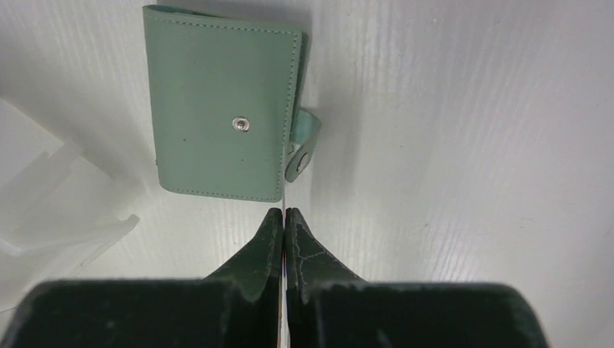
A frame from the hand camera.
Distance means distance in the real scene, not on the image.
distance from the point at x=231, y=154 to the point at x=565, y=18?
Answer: roughly 0.18 metres
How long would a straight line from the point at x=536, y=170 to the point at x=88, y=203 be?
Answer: roughly 0.27 metres
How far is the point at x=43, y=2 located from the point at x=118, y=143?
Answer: About 0.08 metres apart.
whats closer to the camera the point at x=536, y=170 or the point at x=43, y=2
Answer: The point at x=43, y=2 is in front.
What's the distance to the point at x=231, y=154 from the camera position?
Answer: About 0.20 metres from the camera.
